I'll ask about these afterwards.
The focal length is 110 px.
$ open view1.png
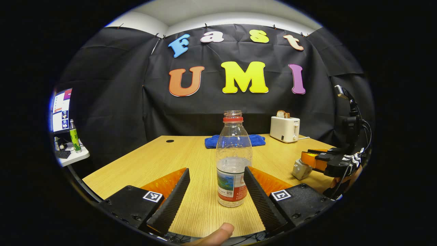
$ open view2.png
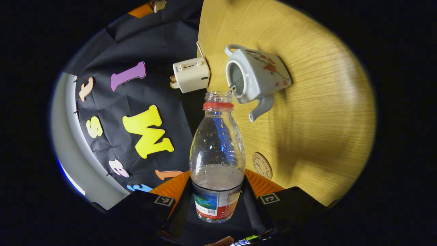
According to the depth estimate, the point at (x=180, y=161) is 63.2 centimeters from the camera.
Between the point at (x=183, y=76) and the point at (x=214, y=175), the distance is 40.1 centimeters.
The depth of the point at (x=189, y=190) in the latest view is 10.0 centimeters.
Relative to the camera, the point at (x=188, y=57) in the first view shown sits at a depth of 72.4 centimeters.
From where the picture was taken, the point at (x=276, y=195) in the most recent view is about 6.3 centimeters away.
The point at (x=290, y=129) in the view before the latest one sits 49.4 centimeters from the camera.
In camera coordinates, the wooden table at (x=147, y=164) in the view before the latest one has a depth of 30.8 centimeters.
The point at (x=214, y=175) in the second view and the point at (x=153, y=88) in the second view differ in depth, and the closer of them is the point at (x=214, y=175) in the second view.
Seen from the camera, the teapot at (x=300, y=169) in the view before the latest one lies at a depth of 19.7 centimeters.
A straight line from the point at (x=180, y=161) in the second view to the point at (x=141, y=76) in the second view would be 65.2 centimeters long.
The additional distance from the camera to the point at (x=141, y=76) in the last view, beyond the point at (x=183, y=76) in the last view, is 9.1 centimeters.
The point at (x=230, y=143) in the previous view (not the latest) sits 14.9 centimeters from the camera.
